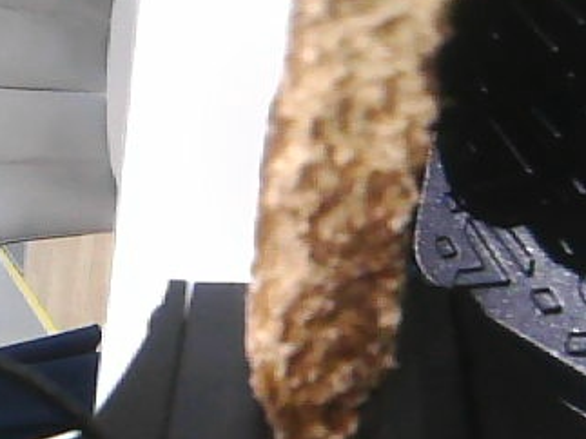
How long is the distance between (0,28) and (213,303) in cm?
129.0

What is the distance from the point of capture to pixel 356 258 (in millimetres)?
85

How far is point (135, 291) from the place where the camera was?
515 mm

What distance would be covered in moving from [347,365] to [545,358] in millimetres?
111

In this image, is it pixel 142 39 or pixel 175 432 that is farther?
pixel 142 39

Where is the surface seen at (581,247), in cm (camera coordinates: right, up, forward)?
(5.8, -0.6, 18.0)

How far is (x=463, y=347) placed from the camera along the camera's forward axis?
99mm

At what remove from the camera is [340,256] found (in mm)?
85

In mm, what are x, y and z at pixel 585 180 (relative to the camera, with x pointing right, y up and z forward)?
(59, 8, 178)

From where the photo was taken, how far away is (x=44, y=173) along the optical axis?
51.58 inches

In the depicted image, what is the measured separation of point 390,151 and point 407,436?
2.8 cm

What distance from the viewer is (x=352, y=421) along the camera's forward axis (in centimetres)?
9.2

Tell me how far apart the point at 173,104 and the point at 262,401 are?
0.39 meters

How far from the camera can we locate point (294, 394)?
3.54 inches

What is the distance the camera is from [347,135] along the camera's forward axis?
0.08 metres

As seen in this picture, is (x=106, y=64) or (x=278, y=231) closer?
(x=278, y=231)

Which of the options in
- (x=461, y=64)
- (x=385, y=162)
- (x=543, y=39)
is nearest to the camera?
(x=385, y=162)

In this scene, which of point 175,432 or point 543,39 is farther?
point 543,39

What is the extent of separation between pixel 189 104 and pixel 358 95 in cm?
38.0

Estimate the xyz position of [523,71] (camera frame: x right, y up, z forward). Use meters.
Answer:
(0.050, 0.032, 0.191)

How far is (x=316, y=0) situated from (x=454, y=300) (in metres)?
0.04

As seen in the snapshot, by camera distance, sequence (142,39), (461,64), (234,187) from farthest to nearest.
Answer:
(142,39) > (234,187) > (461,64)

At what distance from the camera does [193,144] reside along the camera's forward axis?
450 mm
